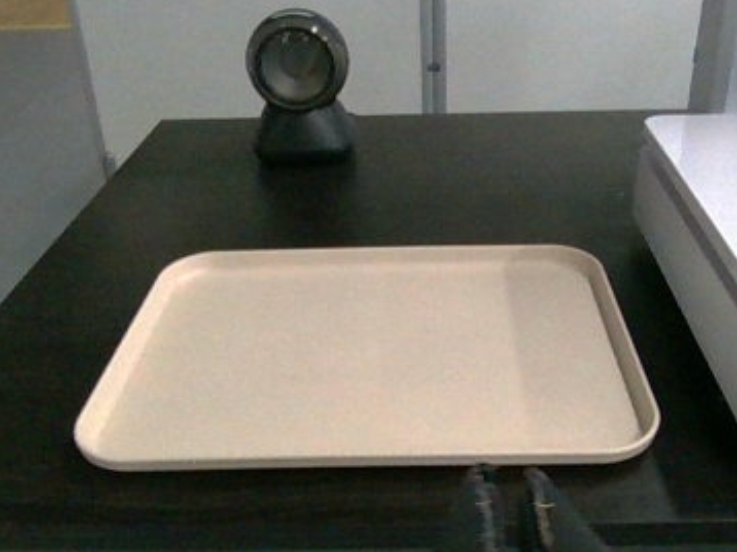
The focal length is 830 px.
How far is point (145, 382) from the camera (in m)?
0.483
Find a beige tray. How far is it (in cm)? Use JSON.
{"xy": [324, 355], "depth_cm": 50.5}
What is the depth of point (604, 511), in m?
0.386
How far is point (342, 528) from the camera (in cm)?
38.9
